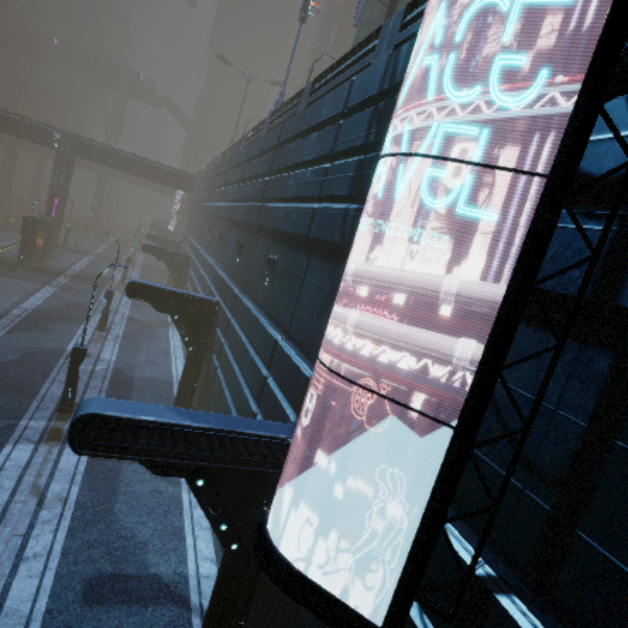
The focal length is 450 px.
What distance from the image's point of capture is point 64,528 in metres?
10.9

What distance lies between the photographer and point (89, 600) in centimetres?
916

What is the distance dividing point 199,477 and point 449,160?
20.5 feet

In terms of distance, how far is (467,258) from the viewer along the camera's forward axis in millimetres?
4931

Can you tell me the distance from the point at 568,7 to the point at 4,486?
14.8 m

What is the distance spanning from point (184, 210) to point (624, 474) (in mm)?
66098

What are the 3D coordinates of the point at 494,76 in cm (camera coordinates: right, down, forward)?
(209, -273, 526)

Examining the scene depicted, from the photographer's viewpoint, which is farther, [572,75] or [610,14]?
[572,75]

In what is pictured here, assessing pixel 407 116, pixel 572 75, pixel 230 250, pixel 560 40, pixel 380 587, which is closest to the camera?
pixel 572 75

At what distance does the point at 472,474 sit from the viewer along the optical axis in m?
4.42

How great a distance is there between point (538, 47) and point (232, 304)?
13129mm

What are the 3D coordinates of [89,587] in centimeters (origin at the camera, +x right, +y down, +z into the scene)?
(-472, 578, 945)

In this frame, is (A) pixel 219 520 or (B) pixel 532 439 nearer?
(B) pixel 532 439

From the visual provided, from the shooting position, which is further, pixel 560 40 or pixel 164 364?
pixel 164 364

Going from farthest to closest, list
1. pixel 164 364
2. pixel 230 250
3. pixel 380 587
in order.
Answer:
pixel 164 364 > pixel 230 250 > pixel 380 587

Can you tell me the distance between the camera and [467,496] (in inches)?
173

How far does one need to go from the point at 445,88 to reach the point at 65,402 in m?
15.8

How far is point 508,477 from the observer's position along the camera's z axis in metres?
3.66

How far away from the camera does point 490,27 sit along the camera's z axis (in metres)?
5.57

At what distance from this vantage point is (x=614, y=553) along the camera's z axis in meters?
3.06

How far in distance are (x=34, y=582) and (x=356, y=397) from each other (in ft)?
26.2

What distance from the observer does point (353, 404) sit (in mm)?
7228

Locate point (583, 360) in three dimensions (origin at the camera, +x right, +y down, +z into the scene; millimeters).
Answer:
(2198, 383, 3622)
